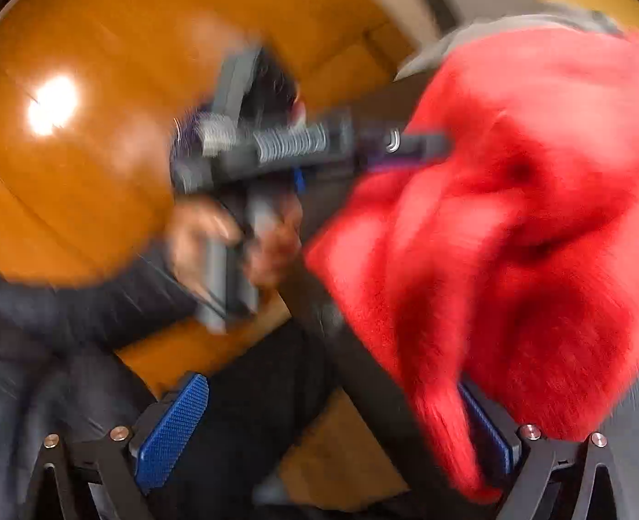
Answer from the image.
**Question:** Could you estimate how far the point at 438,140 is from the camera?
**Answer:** 15.1 cm.

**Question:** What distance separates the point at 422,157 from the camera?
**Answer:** 15.6 cm.

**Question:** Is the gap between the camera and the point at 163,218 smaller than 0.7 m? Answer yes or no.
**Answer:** No.

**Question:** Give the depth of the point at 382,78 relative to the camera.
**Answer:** 113.1 cm.

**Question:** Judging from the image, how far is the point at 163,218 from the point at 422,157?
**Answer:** 108.8 cm.

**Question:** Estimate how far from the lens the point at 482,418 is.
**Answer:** 7.2 cm.

